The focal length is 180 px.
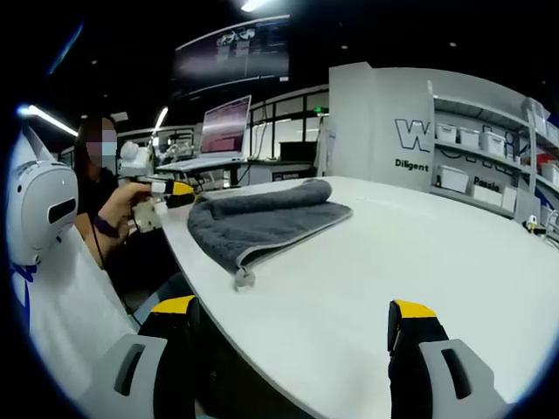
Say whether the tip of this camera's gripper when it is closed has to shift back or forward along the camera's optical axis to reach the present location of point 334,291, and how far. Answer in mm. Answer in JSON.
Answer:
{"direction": "forward", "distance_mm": 67}

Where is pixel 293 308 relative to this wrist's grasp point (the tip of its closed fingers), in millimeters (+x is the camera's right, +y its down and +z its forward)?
(-8, 36, 42)

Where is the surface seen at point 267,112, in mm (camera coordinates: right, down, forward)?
(-630, -3009, 4669)

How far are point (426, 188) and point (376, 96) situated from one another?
5.288ft

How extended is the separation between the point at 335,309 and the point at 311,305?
26 mm

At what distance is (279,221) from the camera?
0.370 m

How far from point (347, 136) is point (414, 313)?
315.1cm

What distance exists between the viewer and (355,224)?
0.395 metres

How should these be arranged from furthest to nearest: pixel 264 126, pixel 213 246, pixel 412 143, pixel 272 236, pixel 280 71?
pixel 264 126 > pixel 412 143 > pixel 280 71 > pixel 272 236 > pixel 213 246

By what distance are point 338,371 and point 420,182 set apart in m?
2.882

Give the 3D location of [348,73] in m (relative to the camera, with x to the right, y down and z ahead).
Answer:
(1.015, -2.462, 2.347)

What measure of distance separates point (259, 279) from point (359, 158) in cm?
296.9

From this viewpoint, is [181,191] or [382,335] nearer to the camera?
[382,335]

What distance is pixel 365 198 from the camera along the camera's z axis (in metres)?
0.656

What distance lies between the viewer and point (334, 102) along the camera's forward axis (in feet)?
8.904

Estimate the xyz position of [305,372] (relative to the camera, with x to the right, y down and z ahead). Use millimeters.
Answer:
(12, 116, 102)

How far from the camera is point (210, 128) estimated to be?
29.34 inches

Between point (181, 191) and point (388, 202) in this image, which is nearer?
point (181, 191)

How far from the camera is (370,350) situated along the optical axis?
11.5 cm

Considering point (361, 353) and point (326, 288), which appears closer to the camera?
point (361, 353)

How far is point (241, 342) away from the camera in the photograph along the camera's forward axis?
0.414 feet

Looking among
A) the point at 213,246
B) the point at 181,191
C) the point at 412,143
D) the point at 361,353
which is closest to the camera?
the point at 361,353

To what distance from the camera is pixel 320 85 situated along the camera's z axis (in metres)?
3.314

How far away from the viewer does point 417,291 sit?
176mm

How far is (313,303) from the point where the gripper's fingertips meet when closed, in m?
0.062

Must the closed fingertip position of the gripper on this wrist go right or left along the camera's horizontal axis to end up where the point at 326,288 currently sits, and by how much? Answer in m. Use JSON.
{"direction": "right", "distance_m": 0.031}
